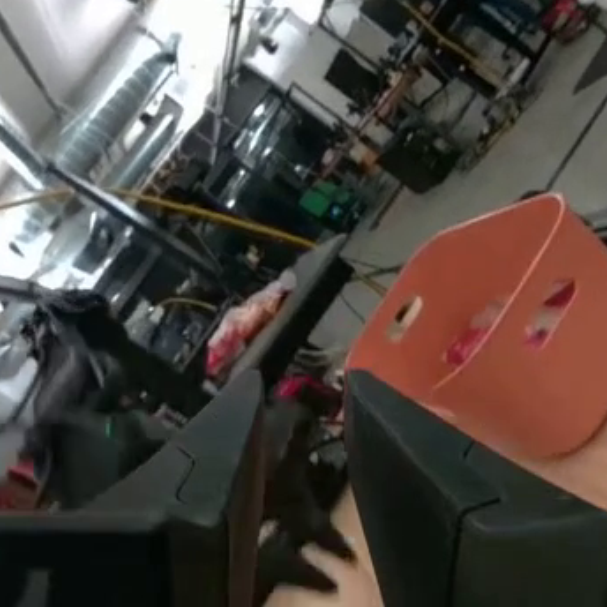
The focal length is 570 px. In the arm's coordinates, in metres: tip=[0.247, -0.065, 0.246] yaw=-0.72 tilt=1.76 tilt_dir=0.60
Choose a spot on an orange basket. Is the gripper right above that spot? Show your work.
Orange basket: at (547, 306)
Where the gripper would land: right of the image
Offset right in the image ≈ 0.116 m, after correcting for the viewing angle (in raw pixels, the point is left of the landing spot)
Offset up in the image ≈ 0.294 m
Image right, in the arm's axes = (cos(yaw), sin(yaw)) = (cos(-0.72), sin(-0.72)) = (0.752, -0.659)
Image up, in the arm's axes = (-sin(yaw), cos(yaw)) = (0.659, 0.752)
Move = offset right × image right + offset up × image up = 0.116 × (0.752, -0.659) + 0.294 × (0.659, 0.752) = (0.281, 0.145) m
Target = tip + move = (0.247, -0.065) + (0.281, 0.145) = (0.528, 0.080) m
Length of the move = √(0.281² + 0.145²) = 0.316 m
Lined up (within 0.02 m)? 0.316 ≥ 0.02, so no
